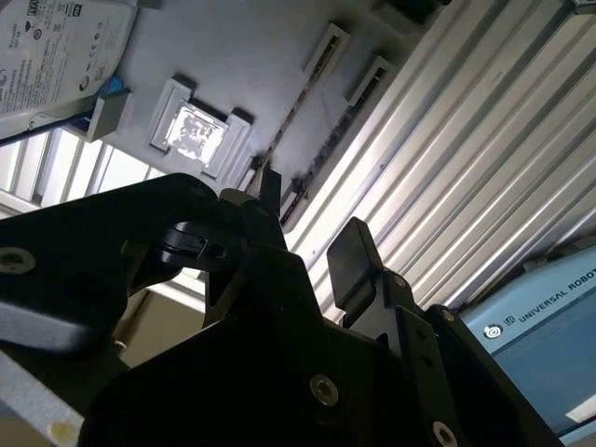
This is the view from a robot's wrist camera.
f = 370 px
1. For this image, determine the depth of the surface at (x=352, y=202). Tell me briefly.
From the lens, the surface at (x=352, y=202) is about 12.3 inches away.
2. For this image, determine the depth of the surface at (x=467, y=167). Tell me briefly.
From the lens, the surface at (x=467, y=167) is about 11.7 inches away.
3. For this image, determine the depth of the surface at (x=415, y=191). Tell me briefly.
From the lens, the surface at (x=415, y=191) is about 12.1 inches away.
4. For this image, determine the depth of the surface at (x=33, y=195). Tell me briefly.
From the lens, the surface at (x=33, y=195) is about 12.4 inches away.
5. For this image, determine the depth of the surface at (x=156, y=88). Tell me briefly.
From the lens, the surface at (x=156, y=88) is about 10.4 inches away.
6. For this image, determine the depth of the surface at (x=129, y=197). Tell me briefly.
From the lens, the surface at (x=129, y=197) is about 3.7 inches away.
